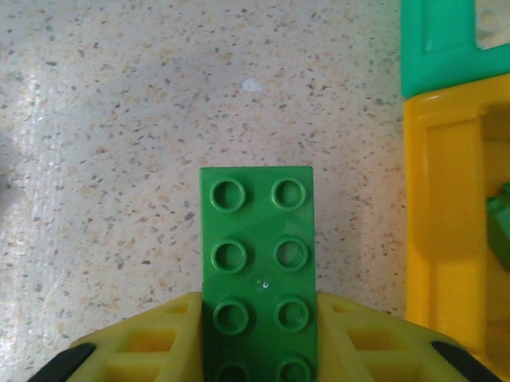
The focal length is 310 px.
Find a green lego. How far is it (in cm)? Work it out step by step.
Location: (259, 310)
Endpoints: (203, 275), (314, 273)
Apparent size = √((314 − 203)² + (275 − 273)²) = 111 px
Actual size ≈ 3.0 cm
Depth = focal length × actual size ÷ apparent size = 310 × 3.0 ÷ 111 = 8.4 cm
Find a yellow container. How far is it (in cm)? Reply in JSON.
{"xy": [456, 126], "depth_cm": 12.6}
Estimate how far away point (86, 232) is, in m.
0.144
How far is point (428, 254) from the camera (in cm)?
13.1
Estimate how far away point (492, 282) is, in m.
0.168
